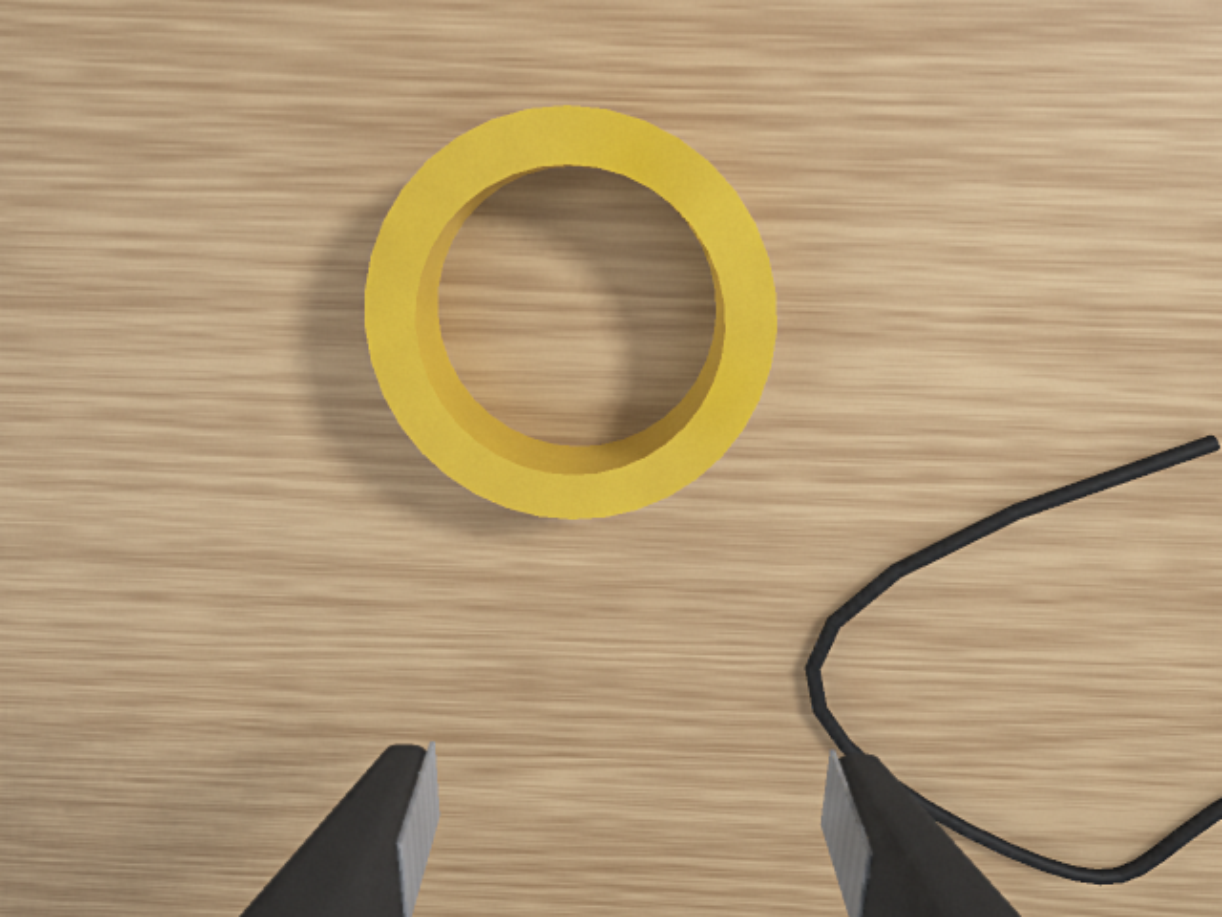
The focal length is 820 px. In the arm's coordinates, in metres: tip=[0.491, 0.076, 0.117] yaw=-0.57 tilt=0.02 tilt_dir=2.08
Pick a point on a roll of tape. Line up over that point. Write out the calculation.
Roll of tape: pixel (453, 407)
Going straight down, the gripper lands at: (632, 500)
Error right in the image ≈ -0.048 m
Error up in the image ≈ 0.032 m
Image right, in the arm's axes = (cos(yaw), sin(yaw)) = (cos(-0.57), sin(-0.57)) = (0.842, -0.540)
Image up, in the arm's axes = (-sin(yaw), cos(yaw)) = (0.540, 0.842)
Move = error right · image right + error up · image up = -0.048 · (0.842, -0.540) + 0.032 · (0.540, 0.842) = (-0.023, 0.053) m
Goal = tip + move = (0.491, 0.076) + (-0.023, 0.053) = (0.468, 0.129) m
Length of the move = √((-0.023)² + 0.053²) = 0.058 m
Lined up before moving (within 0.02 m)? 0.058 ≥ 0.02, so no
